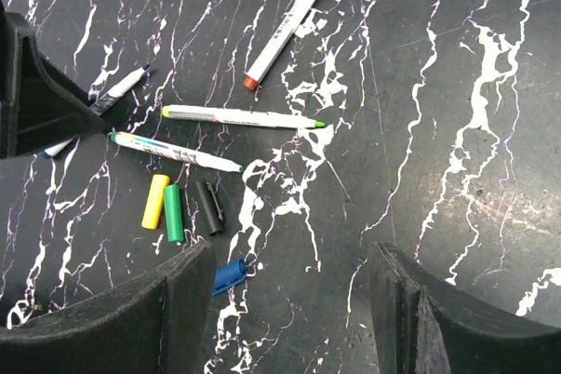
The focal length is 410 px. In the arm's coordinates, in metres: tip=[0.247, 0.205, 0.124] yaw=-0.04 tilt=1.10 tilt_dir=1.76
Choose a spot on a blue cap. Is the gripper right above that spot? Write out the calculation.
Blue cap: pixel (231, 275)
Going straight down, the gripper lands at: (368, 258)
Offset right in the picture ≈ -0.093 m
Offset up in the picture ≈ -0.010 m
Picture right, in the arm's axes = (cos(yaw), sin(yaw)) = (cos(-0.04), sin(-0.04)) = (0.999, -0.040)
Picture up, in the arm's axes = (-sin(yaw), cos(yaw)) = (0.040, 0.999)
Move = offset right × picture right + offset up × picture up = -0.093 × (0.999, -0.040) + (-0.010) × (0.040, 0.999) = (-0.093, -0.006) m
Goal = tip + move = (0.247, 0.205) + (-0.093, -0.006) = (0.154, 0.199) m
Length of the move = √((-0.093)² + (-0.006)²) = 0.093 m
Lined up (within 0.02 m)? 0.093 ≥ 0.02, so no
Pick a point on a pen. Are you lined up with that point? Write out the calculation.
Pen: pixel (129, 140)
Going straight down, the gripper lands at: (368, 258)
Offset right in the picture ≈ -0.188 m
Offset up in the picture ≈ 0.097 m
Picture right, in the arm's axes = (cos(yaw), sin(yaw)) = (cos(-0.04), sin(-0.04)) = (0.999, -0.040)
Picture up, in the arm's axes = (-sin(yaw), cos(yaw)) = (0.040, 0.999)
Move = offset right × picture right + offset up × picture up = -0.188 × (0.999, -0.040) + 0.097 × (0.040, 0.999) = (-0.184, 0.104) m
Goal = tip + move = (0.247, 0.205) + (-0.184, 0.104) = (0.063, 0.309) m
Length of the move = √((-0.184)² + 0.104²) = 0.211 m
Lined up (within 0.02 m)? 0.211 ≥ 0.02, so no
